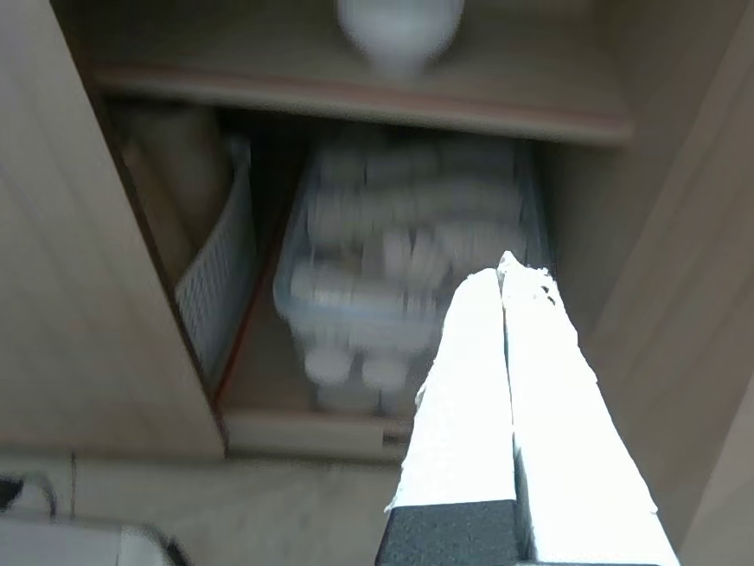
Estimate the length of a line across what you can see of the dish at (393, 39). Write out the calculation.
Real size ≈ 8.9 cm
Opposite edges: (348, 39), (452, 39)
Size in the image = 452 − 348 = 104 px
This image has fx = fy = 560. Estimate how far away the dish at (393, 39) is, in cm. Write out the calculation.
Distance = focal length × real size / size in the image = 560 × 8.9 / 104 = 47.9 cm
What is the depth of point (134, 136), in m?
0.597
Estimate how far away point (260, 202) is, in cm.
89.9
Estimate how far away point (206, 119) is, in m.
0.658
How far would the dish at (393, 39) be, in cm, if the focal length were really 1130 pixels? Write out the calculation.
Distance = focal length × real size / size in the image = 1130 × 8.9 / 104 = 96.7 cm
